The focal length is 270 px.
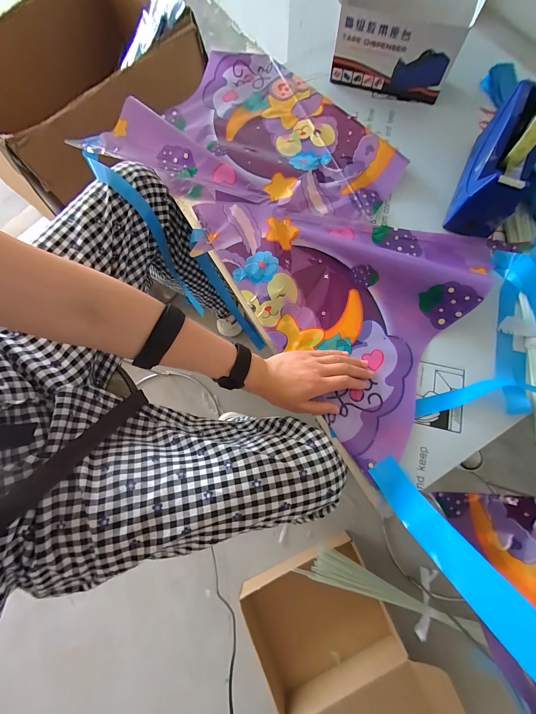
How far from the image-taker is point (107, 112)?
0.66 meters

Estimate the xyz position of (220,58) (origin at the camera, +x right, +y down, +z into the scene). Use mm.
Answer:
(-96, -598, 534)

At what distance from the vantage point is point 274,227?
441 millimetres

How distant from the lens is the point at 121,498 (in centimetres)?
30.1

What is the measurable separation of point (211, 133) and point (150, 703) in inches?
50.98

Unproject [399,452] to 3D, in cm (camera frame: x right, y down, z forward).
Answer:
(17.8, 12.9, 36.1)

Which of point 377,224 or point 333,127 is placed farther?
point 333,127

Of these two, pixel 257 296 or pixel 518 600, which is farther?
pixel 257 296

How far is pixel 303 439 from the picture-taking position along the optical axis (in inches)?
13.89

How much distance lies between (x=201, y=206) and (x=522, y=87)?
1.707 ft

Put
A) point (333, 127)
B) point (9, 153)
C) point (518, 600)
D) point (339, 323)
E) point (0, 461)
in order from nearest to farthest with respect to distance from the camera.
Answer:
point (518, 600)
point (0, 461)
point (339, 323)
point (333, 127)
point (9, 153)

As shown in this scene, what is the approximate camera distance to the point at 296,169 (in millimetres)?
480

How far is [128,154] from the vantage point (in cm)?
48.1

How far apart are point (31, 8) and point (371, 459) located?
1422 millimetres

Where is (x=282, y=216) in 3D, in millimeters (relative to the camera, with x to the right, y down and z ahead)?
(26, -241, 459)

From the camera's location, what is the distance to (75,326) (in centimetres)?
22.9

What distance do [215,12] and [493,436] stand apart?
2007 millimetres

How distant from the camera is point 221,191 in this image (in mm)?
473

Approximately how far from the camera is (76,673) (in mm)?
676

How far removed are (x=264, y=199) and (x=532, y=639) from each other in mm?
601

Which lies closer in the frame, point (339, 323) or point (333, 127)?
point (339, 323)

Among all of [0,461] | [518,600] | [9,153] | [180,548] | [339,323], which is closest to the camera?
[518,600]

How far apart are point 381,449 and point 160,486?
0.935 feet
